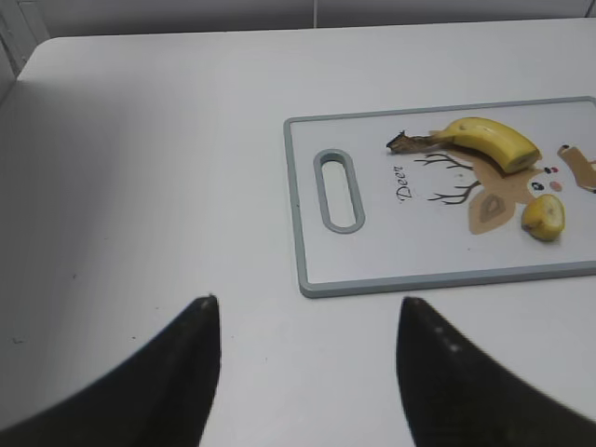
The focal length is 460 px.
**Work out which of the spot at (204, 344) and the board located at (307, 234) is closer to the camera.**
The spot at (204, 344)

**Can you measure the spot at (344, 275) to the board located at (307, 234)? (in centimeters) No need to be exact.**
~5 centimeters

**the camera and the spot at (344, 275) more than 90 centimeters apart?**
No

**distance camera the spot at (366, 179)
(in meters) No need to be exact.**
~0.46 meters

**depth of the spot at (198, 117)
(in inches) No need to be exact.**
~21 inches

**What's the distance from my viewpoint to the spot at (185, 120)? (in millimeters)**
~523 millimeters

